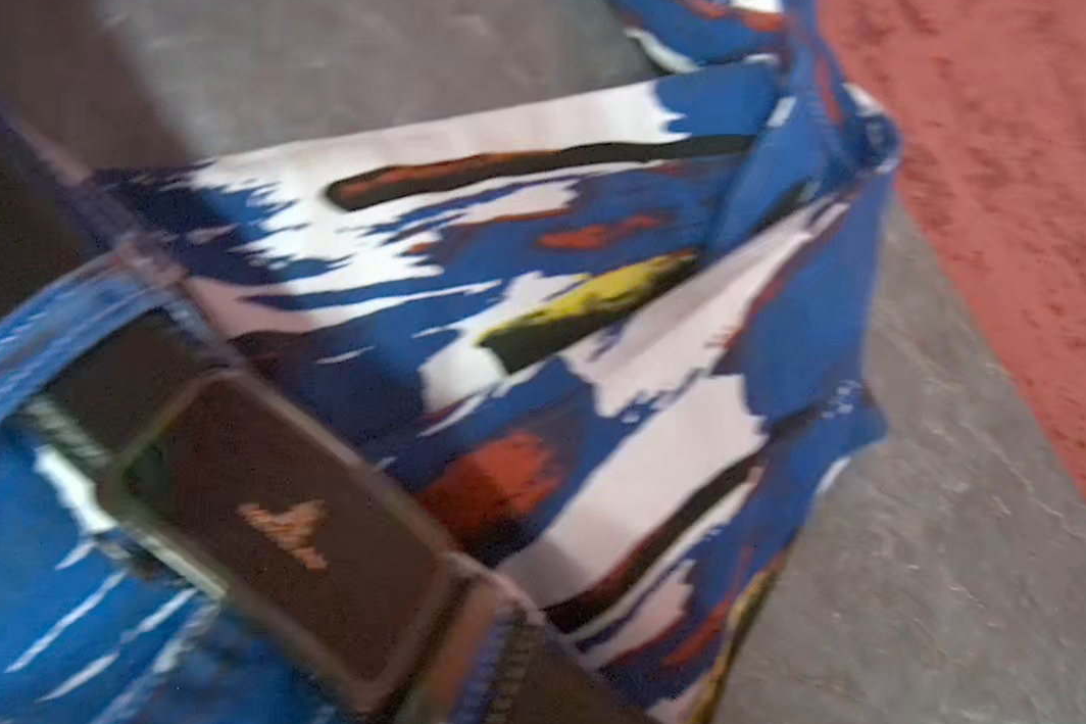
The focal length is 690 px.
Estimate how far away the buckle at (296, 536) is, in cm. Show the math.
Physical size ≈ 7.6 cm
Opposite edges: (152, 421), (428, 642)
Size in the image = sqrt((428 - 152)^2 + (642 - 421)^2) = 354 px
Distance = focal length * physical size / size in the image = 690 * 7.6 / 354 = 14.8 cm
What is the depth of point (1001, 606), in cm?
37.6
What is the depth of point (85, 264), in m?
0.148
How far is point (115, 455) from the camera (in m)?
0.142
